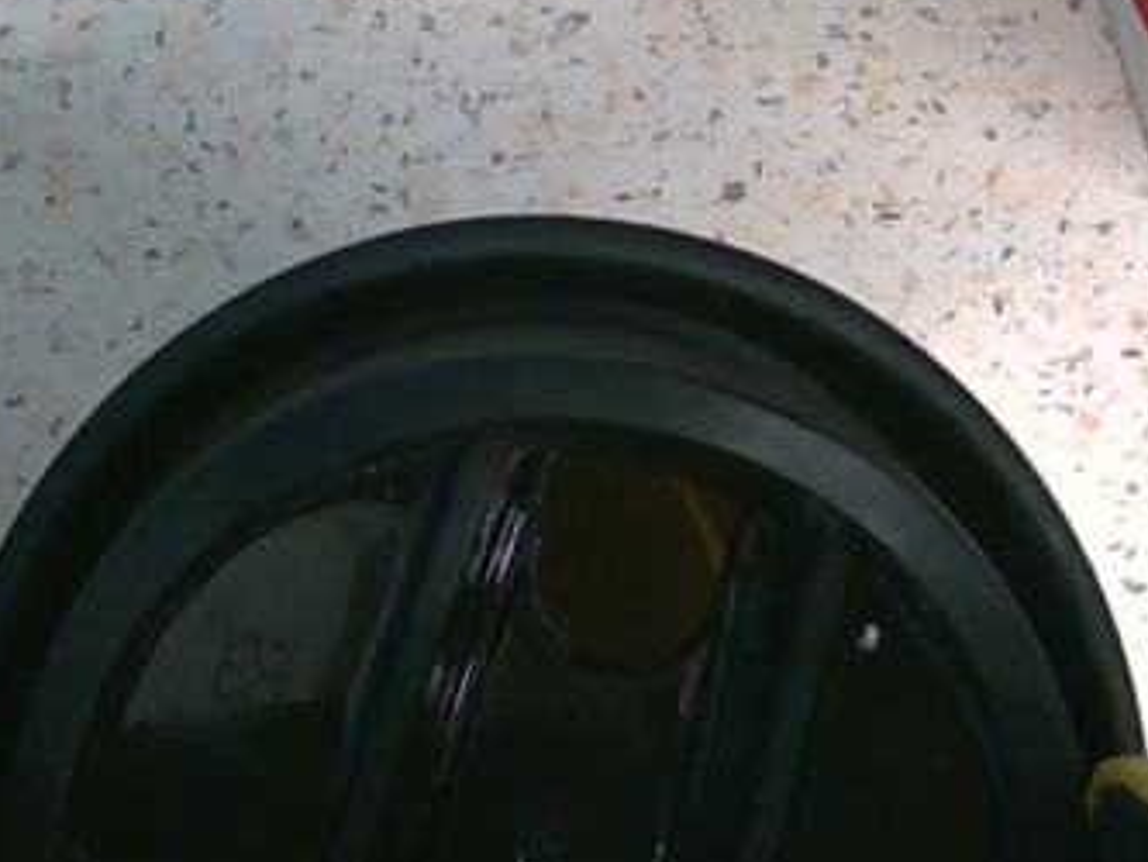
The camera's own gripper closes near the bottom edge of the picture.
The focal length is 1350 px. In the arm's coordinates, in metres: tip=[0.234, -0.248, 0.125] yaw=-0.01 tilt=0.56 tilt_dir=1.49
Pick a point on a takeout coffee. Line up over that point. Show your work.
Takeout coffee: at (532, 718)
Going straight down, the gripper lands at: (531, 825)
Offset right in the picture: about 0.000 m
Offset up in the picture: about 0.009 m
Picture right, in the arm's axes = (cos(yaw), sin(yaw)) = (cos(-0.01), sin(-0.01)) = (1.000, -0.010)
Picture up, in the arm's axes = (-sin(yaw), cos(yaw)) = (0.010, 1.000)
Move = offset right * picture right + offset up * picture up = 0.000 * (1.000, -0.010) + 0.009 * (0.010, 1.000) = (0.000, 0.009) m
Target = tip + move = (0.234, -0.248) + (0.000, 0.009) = (0.234, -0.239) m
Distance to move = sqrt(0.000^2 + 0.009^2) = 0.009 m
Lined up to begin with (within 0.02 m)? 0.009 < 0.02, so yes
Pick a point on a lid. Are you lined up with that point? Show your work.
Lid: at (549, 508)
Going straight down, the gripper lands at: (531, 825)
Offset right in the picture: about 0.001 m
Offset up in the picture: about 0.022 m
Picture right, in the arm's axes = (cos(yaw), sin(yaw)) = (cos(-0.01), sin(-0.01)) = (1.000, -0.010)
Picture up, in the arm's axes = (-sin(yaw), cos(yaw)) = (0.010, 1.000)
Move = offset right * picture right + offset up * picture up = 0.001 * (1.000, -0.010) + 0.022 * (0.010, 1.000) = (0.001, 0.022) m
Target = tip + move = (0.234, -0.248) + (0.001, 0.022) = (0.235, -0.226) m
Distance to move = sqrt(0.001^2 + 0.022^2) = 0.022 m
Lined up (within 0.02 m)? 0.022 >= 0.02, so no
